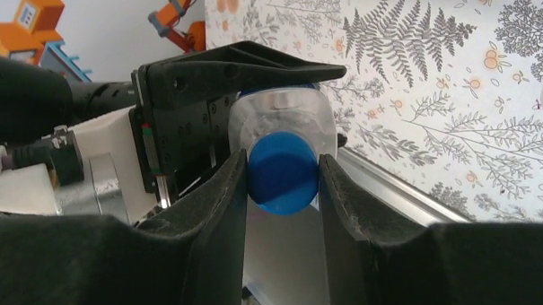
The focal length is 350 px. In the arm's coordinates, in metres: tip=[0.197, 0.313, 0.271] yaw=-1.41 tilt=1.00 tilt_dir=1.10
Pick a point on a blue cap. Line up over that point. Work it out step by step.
Blue cap: at (282, 164)
Where the gripper would land: (521, 72)
Error right in the picture ≈ 0.018 m (measured parallel to the ground, though from here the point appears left of the landing spot)
Error up in the picture ≈ 0.010 m (measured parallel to the ground, though from here the point appears below the landing spot)
Picture right, in the arm's axes = (cos(yaw), sin(yaw)) = (cos(-1.41), sin(-1.41)) = (0.160, -0.987)
Picture up, in the arm's axes = (-sin(yaw), cos(yaw)) = (0.987, 0.160)
Move = error right * picture right + error up * picture up = 0.018 * (0.160, -0.987) + 0.010 * (0.987, 0.160) = (0.013, -0.016) m
Target = tip + move = (0.197, 0.313) + (0.013, -0.016) = (0.210, 0.297) m
Distance to move = sqrt(0.013^2 + (-0.016)^2) = 0.021 m
Already lined up (within 0.02 m)? 0.021 >= 0.02, so no
